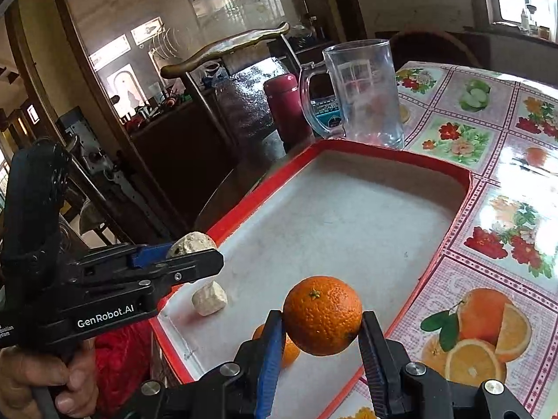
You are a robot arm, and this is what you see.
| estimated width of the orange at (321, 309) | 1.3 in. |
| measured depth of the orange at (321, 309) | 4.2 in. |
